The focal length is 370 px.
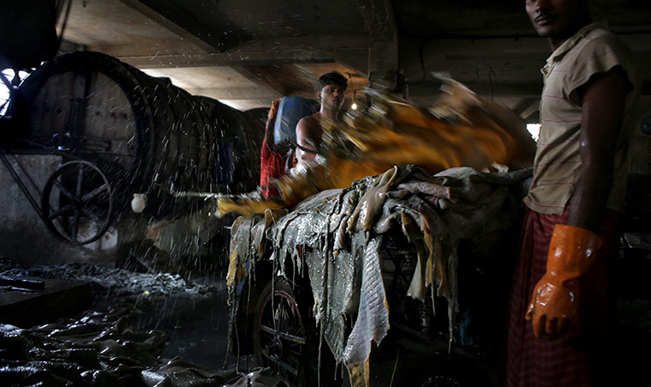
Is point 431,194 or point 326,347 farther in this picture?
point 326,347

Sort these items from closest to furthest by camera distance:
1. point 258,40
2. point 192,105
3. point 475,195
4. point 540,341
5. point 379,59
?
point 540,341
point 475,195
point 379,59
point 258,40
point 192,105

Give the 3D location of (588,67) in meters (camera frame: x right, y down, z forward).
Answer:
(1.02, -0.49, 1.44)

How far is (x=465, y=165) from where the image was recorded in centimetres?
259

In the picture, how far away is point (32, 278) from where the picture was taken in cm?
562

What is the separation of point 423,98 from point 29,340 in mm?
7562

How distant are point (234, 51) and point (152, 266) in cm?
473

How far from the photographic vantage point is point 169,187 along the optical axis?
7.04 m

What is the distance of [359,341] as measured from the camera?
71.9 inches

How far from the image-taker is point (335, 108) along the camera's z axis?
4191mm

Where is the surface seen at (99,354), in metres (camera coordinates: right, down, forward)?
(-1.97, 1.41, 3.23)

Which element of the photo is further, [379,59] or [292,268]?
[379,59]

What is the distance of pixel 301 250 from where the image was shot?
111 inches

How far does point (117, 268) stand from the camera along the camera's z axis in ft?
24.2

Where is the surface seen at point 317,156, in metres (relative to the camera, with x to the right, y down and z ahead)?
(-0.07, -0.32, 3.25)

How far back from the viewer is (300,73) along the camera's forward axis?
29.5 ft

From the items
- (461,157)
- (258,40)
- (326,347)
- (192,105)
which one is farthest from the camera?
(192,105)

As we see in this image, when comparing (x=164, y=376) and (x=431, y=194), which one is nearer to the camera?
(x=431, y=194)

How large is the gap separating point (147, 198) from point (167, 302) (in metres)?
2.05

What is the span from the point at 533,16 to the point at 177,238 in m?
8.01

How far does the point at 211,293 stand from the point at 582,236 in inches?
260

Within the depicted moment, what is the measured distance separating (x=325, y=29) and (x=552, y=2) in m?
5.13

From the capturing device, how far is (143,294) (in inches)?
257
